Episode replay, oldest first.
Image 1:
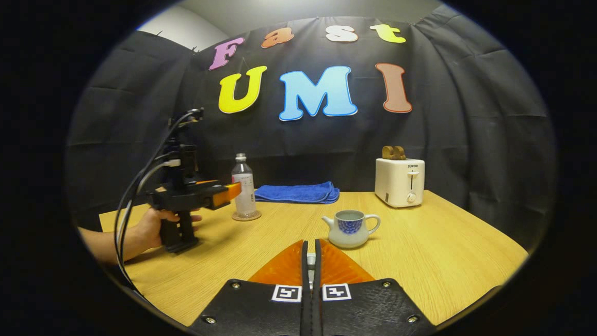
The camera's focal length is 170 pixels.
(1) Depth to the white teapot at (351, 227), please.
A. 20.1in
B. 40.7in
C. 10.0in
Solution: C.
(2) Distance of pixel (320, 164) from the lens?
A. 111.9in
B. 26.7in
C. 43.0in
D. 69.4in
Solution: B.
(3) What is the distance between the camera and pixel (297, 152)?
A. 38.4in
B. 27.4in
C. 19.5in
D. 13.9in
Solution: B.
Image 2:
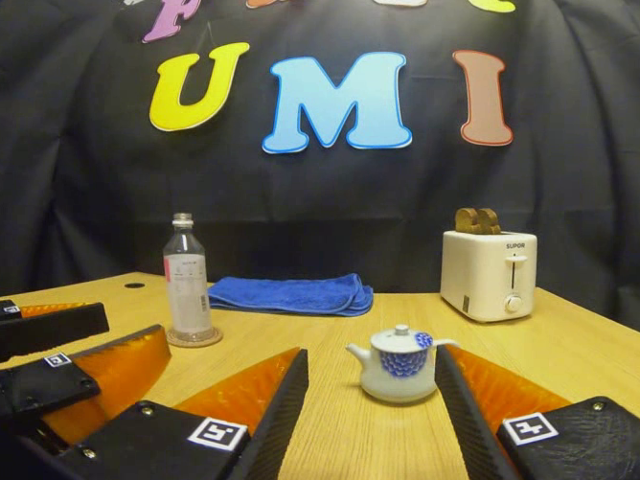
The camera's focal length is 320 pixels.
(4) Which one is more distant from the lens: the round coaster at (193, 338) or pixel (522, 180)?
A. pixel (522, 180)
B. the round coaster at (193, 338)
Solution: A.
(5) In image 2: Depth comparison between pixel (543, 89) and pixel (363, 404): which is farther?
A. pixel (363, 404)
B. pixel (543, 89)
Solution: B.
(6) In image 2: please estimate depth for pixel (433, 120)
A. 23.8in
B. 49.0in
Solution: A.
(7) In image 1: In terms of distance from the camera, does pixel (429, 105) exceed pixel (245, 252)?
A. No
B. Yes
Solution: B.
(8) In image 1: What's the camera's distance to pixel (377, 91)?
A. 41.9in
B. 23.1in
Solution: B.
